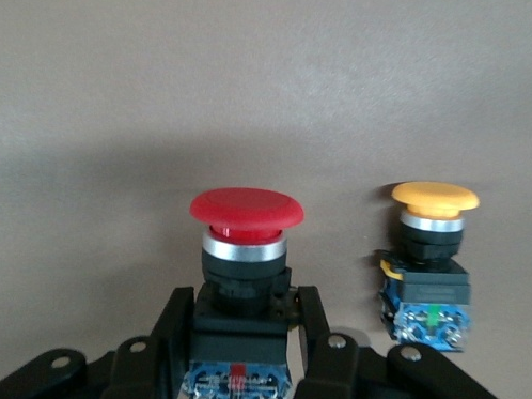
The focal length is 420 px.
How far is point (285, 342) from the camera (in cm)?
13.4
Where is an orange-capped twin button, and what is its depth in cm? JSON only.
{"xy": [433, 264], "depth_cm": 19.4}
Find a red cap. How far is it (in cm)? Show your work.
Location: (246, 210)
Edges: (193, 216), (302, 216)
Span in pixels = 302 - 193 = 109 px
True span ≈ 3.6 cm
Distance = focal length * true span / span in pixels = 420 * 3.6 / 109 = 13.9 cm
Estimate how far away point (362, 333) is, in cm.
22.1
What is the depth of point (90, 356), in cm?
21.6
